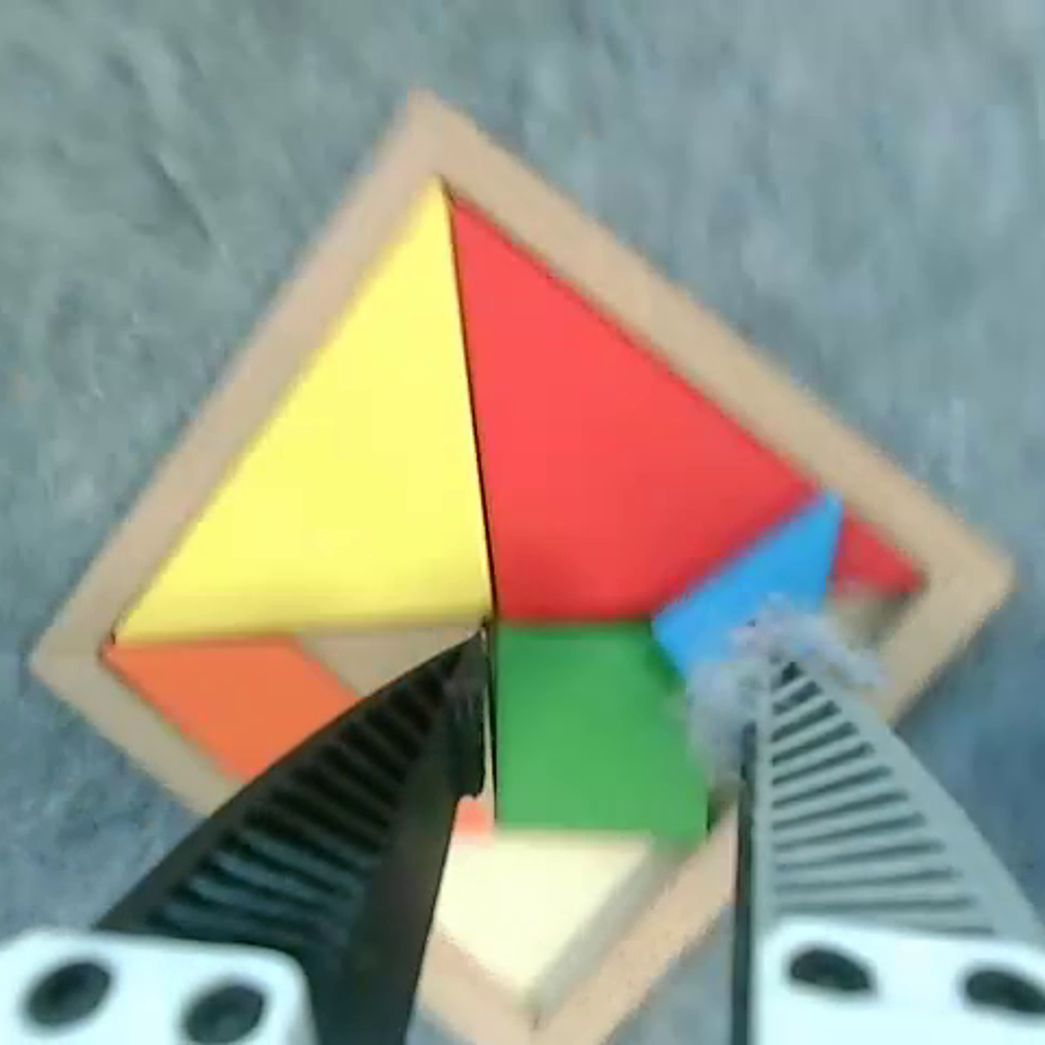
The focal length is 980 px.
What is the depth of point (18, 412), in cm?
18.4
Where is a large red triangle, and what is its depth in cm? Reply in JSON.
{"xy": [621, 466], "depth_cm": 16.2}
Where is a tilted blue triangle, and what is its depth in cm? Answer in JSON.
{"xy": [752, 584], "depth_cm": 15.4}
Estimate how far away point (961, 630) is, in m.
0.159
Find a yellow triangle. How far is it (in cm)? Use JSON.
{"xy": [340, 482], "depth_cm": 16.9}
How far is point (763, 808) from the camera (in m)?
0.094
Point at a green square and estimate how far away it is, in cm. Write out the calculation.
Location: (588, 730)
Endpoints: (601, 625), (601, 832)
Apparent size = 832 - 625 = 207 px
Physical size ≈ 3.6 cm
Distance from the camera = focal length × physical size / apparent size = 980 × 3.6 / 207 = 17.0 cm
